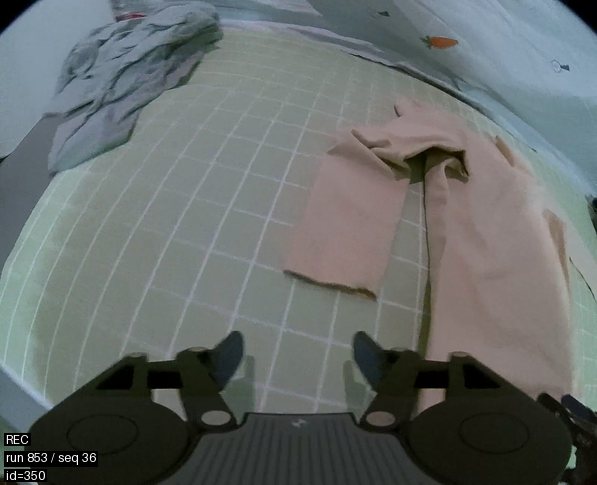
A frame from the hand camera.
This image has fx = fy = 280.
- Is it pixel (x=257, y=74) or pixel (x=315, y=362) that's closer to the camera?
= pixel (x=315, y=362)
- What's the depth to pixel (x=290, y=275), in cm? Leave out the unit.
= 22.8
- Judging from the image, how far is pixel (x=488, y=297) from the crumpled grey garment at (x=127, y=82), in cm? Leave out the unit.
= 56.4
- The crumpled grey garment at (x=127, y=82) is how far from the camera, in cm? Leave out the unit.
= 28.1
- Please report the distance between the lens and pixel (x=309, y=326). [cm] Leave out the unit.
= 21.4
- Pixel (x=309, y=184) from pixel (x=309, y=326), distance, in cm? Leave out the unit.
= 14.3
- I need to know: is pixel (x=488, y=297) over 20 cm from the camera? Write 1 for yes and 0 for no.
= 1
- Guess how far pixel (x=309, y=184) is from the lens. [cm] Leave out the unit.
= 27.0
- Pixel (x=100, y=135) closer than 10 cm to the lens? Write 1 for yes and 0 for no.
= 0
